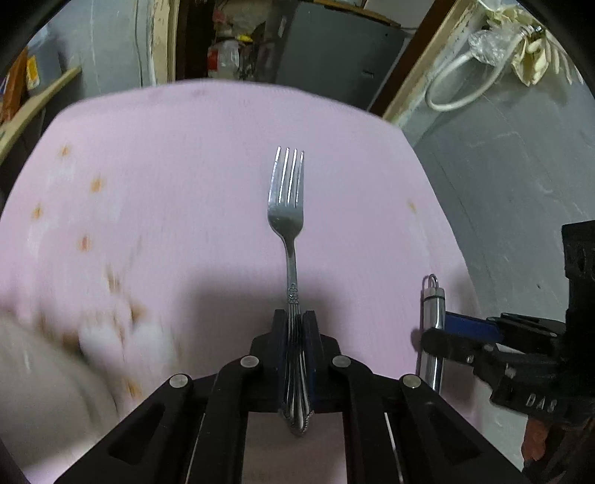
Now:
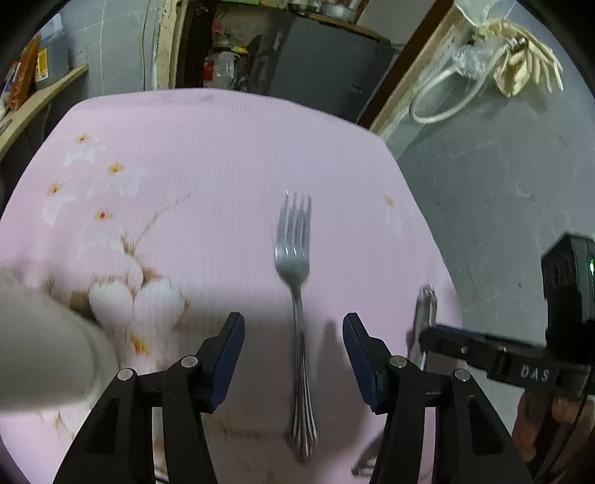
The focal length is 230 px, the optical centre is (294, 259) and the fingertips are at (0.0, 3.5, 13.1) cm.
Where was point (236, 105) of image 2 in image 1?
[232, 99]
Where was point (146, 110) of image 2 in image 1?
[131, 114]
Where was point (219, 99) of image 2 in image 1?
[213, 94]
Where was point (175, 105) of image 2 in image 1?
[163, 105]
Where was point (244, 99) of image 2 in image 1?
[241, 91]
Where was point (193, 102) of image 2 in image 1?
[183, 99]
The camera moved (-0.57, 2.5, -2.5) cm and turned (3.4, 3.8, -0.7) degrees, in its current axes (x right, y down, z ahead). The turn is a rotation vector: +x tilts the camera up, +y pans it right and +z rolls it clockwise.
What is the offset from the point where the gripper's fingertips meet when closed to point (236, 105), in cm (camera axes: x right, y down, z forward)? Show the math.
Same point in image 1: (232, 99)
Lens distortion: significant, but it mostly cancels in the depth
Corrected for the turn = (232, 99) rotated by (-3.4, -3.8, 0.7) degrees = (220, 115)
Parallax in x = 220 - 236 = -16 px
Pixels from centre = 220 - 294 = -74 px
Depth = (focal length · move right - pixels from centre · move ahead) / parallax = (230 · (-0.57) - (-74) · (-2.5)) / (-16) = (-131.1 - 185) / (-16) = -316.1 / (-16) = 19.8 cm
Right of the camera ≈ -6.1 cm
Down from the camera ≈ -16.3 cm
Offset = (right, down, depth) - fingertips = (-6.1, -16.3, 19.8) - (0.0, 3.5, 13.1) = (-6.1, -19.8, 6.7) cm
Would the fingertips close on that exact spot? no
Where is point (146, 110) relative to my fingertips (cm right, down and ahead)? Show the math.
Same point in image 1: (131, 114)
Lens distortion: too large to triangulate
Depth by eye ≈ 16.5 cm
Right of the camera ≈ -15.5 cm
Down from the camera ≈ -15.7 cm
Offset = (right, down, depth) - fingertips = (-15.5, -15.7, 16.5) - (0.0, 3.5, 13.1) = (-15.5, -19.2, 3.4) cm
Would the fingertips close on that exact spot? no
